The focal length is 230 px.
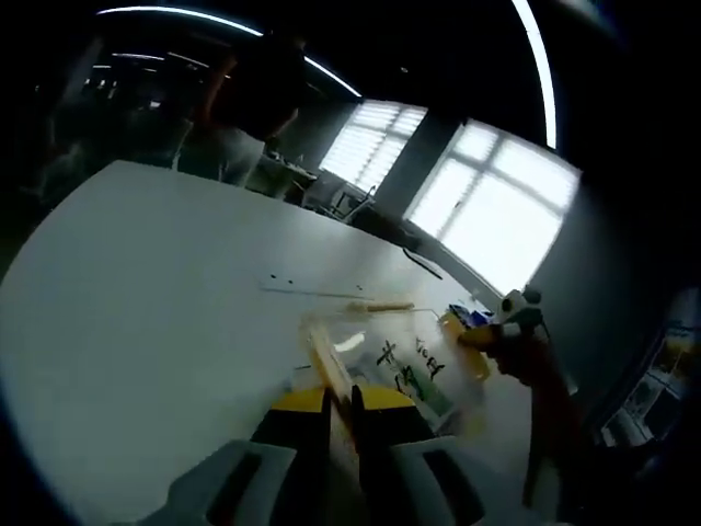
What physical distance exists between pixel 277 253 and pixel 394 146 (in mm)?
3287

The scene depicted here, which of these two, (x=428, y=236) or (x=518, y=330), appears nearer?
(x=518, y=330)

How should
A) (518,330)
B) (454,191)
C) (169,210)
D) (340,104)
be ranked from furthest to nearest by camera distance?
(340,104), (454,191), (169,210), (518,330)

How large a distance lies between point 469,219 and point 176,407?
2683 millimetres

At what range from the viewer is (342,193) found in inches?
115.69

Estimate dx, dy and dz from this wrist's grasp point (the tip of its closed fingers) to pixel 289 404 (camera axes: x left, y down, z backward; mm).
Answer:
(22, 5, 37)

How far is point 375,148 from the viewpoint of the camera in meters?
3.286

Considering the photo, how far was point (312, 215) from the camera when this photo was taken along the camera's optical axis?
99.2 cm

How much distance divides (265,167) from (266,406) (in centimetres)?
327.9

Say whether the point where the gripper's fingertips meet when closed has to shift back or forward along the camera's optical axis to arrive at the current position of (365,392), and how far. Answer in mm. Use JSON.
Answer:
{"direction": "back", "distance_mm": 27}

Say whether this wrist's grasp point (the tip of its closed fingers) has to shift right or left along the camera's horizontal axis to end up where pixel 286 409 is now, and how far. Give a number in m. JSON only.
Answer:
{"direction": "left", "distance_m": 0.023}

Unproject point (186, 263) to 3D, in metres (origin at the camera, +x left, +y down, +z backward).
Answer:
(0.249, -0.021, -0.297)

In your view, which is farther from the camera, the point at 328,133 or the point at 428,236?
the point at 328,133

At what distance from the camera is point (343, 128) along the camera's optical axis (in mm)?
3852

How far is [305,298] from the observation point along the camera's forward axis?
1.336 feet

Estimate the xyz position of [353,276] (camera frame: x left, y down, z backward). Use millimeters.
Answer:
(-17, -1, -626)

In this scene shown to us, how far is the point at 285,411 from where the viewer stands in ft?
0.269

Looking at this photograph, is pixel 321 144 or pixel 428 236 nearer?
pixel 428 236

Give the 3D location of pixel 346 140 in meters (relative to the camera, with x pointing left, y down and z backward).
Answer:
(0.004, -2.534, -3.775)

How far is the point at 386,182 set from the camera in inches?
120.48

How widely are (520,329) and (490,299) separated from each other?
208.3 centimetres

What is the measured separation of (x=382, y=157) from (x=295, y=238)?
10.298ft

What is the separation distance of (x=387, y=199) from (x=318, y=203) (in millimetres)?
943

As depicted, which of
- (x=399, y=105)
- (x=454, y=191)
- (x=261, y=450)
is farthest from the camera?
(x=399, y=105)

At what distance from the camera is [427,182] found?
2607mm

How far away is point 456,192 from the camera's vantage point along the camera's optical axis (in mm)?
2353

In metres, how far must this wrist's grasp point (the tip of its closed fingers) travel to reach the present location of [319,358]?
0.014
